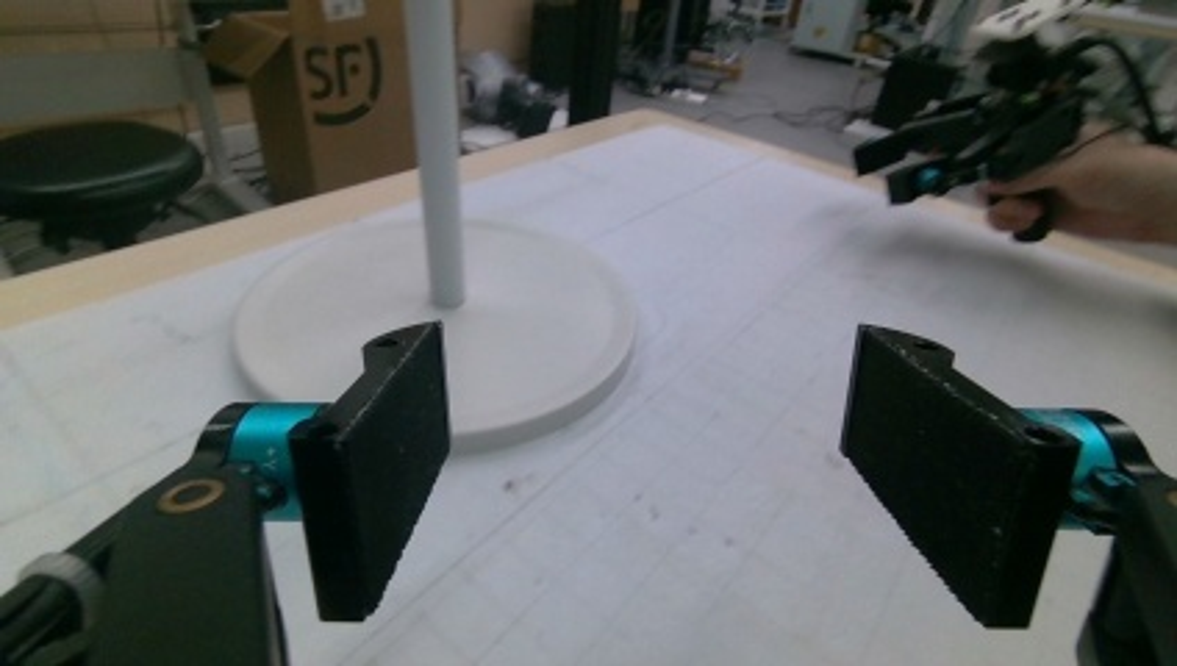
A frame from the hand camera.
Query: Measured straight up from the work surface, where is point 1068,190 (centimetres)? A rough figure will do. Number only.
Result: 7
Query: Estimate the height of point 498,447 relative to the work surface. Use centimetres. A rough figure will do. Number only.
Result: 0
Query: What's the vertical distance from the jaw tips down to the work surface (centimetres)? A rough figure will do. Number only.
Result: 12
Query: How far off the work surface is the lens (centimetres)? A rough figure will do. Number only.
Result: 19
